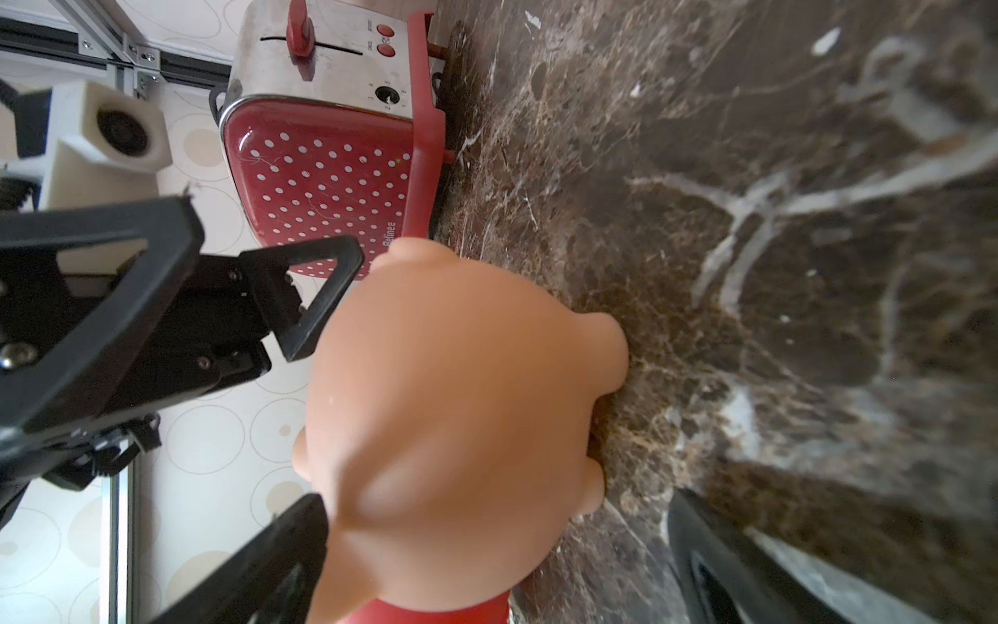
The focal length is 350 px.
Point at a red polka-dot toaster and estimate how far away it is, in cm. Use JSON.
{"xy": [330, 122], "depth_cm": 28.1}
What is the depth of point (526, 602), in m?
0.20
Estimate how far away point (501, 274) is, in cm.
11.3
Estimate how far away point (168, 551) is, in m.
0.55
